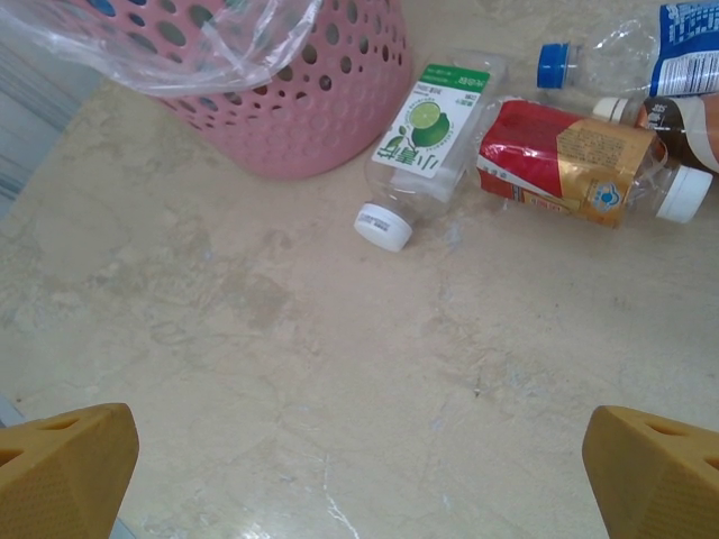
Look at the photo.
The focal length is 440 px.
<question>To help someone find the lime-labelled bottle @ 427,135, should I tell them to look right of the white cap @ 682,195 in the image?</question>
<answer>no</answer>
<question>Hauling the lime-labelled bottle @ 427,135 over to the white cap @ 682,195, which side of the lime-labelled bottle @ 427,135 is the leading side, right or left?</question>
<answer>right</answer>
